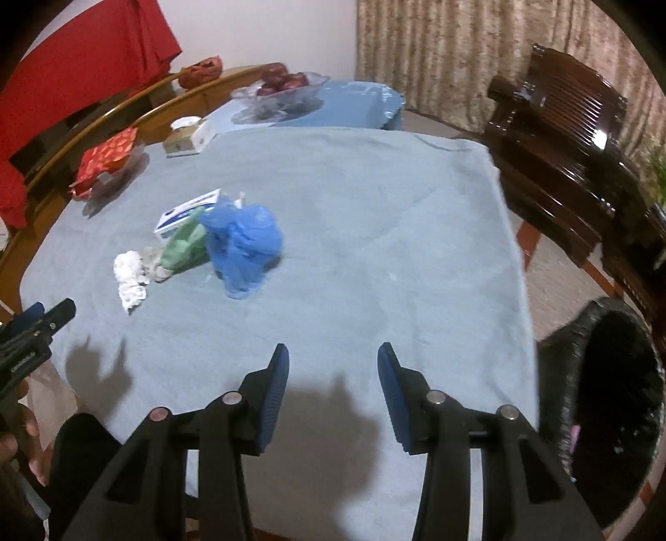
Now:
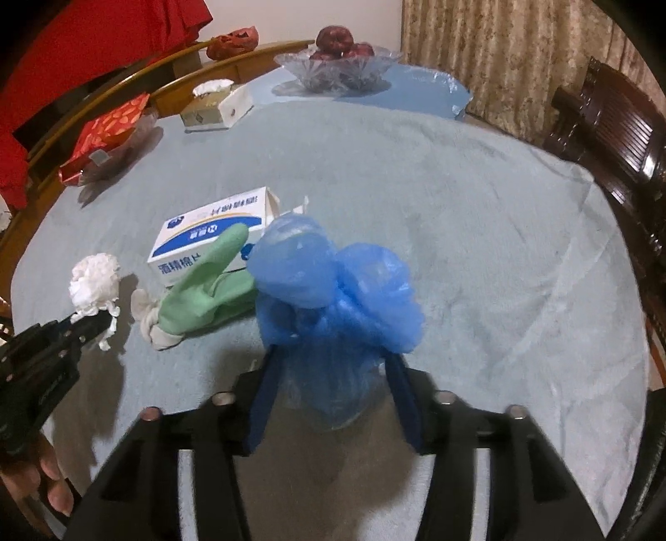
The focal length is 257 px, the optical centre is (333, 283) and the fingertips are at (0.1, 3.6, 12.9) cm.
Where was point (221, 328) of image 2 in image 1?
[195, 265]
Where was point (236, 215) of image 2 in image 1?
[202, 203]
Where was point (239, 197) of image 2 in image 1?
[205, 195]
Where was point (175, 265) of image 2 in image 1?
[170, 232]
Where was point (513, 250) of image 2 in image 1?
[374, 203]
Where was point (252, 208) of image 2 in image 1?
[211, 199]
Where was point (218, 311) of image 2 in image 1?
[192, 252]
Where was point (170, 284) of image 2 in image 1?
[167, 241]
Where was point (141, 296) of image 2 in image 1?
[150, 251]
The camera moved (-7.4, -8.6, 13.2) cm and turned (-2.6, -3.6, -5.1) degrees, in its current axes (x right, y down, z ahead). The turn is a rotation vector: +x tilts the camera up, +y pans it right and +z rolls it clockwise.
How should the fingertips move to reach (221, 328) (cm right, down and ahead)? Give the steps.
Same point in image 1: (195, 265)
Lens distortion: too large to triangulate
Estimated depth ~ 16.6 cm
Right of the camera ~ -7.9 cm
Down from the camera ~ 3.1 cm
Offset = (right, down, depth) - fingertips = (-7.9, 3.1, 16.6) - (0.1, 3.6, 12.9) = (-8.0, -0.5, 3.7) cm
Between the fingers? no
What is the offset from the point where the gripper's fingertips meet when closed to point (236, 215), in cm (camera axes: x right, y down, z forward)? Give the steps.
Same point in image 1: (202, 203)
Lens distortion: too large to triangulate
Estimated depth ~ 17.2 cm
Right of the camera ~ -7.0 cm
Down from the camera ~ -5.0 cm
Offset = (right, down, depth) - fingertips = (-7.0, -5.0, 17.2) - (0.1, 3.6, 12.9) = (-7.1, -8.6, 4.3) cm
Between the fingers? no
